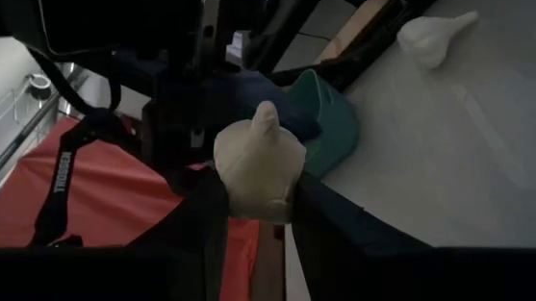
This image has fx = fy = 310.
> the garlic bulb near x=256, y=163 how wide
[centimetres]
2.9 centimetres
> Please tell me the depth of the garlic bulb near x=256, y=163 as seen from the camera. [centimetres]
9.8 centimetres
